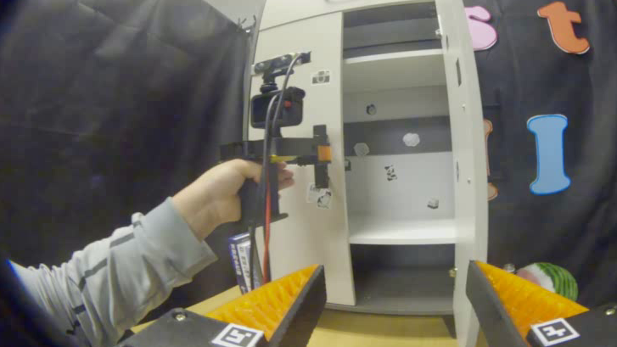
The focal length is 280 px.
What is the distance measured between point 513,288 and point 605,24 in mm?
1221

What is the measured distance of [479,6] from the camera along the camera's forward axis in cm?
68.1

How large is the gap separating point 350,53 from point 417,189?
546 millimetres

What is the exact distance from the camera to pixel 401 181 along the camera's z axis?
2.625 ft

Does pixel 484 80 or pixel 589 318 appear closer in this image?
pixel 589 318

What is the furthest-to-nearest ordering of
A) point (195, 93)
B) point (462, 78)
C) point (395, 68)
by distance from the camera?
point (195, 93), point (395, 68), point (462, 78)

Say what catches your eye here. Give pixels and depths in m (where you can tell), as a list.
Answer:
- cabinet [391, 140]: 0.806 m
- watermelon-like ball [548, 277]: 0.459 m
- blue-and-white box [239, 259]: 0.643 m
- grey sleeve [120, 271]

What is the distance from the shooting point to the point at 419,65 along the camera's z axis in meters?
0.55

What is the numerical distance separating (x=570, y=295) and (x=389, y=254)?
23.59 inches

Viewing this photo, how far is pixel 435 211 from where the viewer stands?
0.75 meters

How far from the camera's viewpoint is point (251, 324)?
9.8 centimetres

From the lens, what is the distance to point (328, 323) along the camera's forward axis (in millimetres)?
645

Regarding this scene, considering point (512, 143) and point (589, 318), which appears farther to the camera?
point (512, 143)

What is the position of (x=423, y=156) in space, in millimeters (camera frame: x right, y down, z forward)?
(342, -56, 761)

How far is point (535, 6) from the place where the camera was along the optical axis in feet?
1.84

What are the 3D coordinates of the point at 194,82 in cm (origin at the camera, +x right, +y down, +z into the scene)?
(-46.4, -37.0, 93.8)

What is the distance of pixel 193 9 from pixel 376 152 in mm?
967

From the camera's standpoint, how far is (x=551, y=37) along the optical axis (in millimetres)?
549
